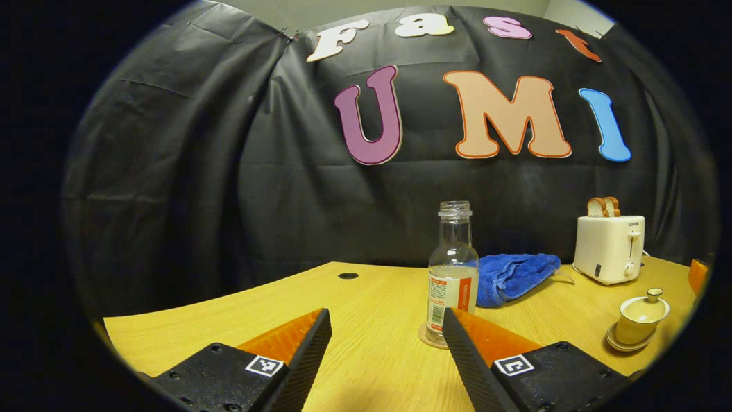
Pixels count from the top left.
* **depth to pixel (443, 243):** 8.9 inches
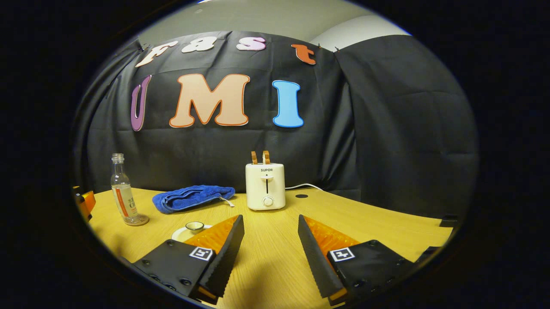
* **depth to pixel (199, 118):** 21.6 inches
